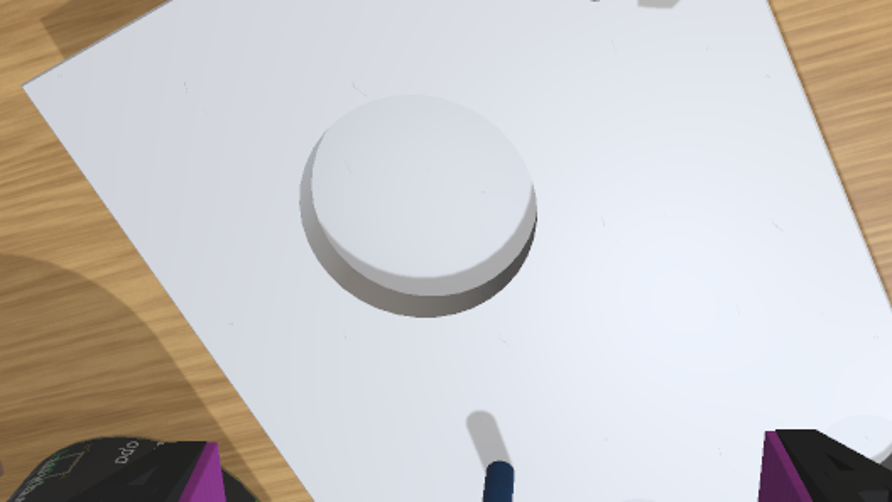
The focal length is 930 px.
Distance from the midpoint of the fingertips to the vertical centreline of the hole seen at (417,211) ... 2.2 cm
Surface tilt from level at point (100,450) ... 90 degrees
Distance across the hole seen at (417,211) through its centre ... 4.9 cm
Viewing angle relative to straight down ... 25 degrees
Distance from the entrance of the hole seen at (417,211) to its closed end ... 1.0 cm
